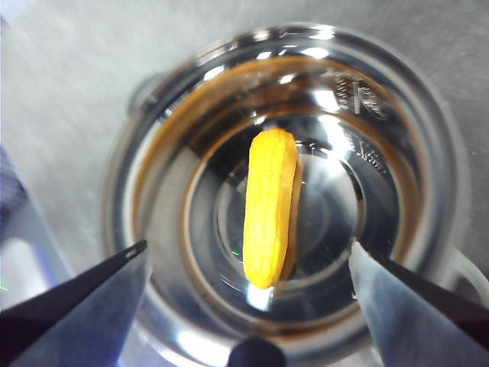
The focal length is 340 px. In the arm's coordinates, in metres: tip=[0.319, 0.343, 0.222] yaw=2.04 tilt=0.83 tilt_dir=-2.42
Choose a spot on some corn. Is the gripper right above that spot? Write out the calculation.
Corn: at (269, 207)
Going straight down, the gripper lands at: (302, 297)
Error right in the image ≈ -0.015 m
Error up in the image ≈ 0.060 m
Image right, in the arm's axes = (cos(yaw), sin(yaw)) = (cos(2.04), sin(2.04)) = (-0.452, 0.892)
Image up, in the arm's axes = (-sin(yaw), cos(yaw)) = (-0.892, -0.452)
Move = error right × image right + error up × image up = -0.015 × (-0.452, 0.892) + 0.060 × (-0.892, -0.452) = (-0.047, -0.040) m
Target = tip + move = (0.319, 0.343) + (-0.047, -0.040) = (0.272, 0.303) m
Distance to move = √((-0.047)² + (-0.040)²) = 0.062 m
Lined up (within 0.02 m)? 0.062 ≥ 0.02, so no
